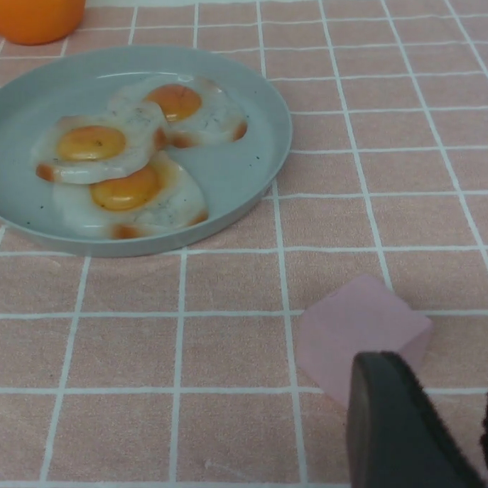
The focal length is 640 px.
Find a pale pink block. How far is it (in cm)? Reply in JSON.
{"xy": [361, 320], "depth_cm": 23.8}
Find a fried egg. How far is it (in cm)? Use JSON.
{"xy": [143, 204], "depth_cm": 33.1}
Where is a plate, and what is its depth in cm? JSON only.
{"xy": [68, 87], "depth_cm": 41.9}
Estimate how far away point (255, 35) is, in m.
0.473
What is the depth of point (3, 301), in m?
0.301
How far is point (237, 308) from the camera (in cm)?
29.1
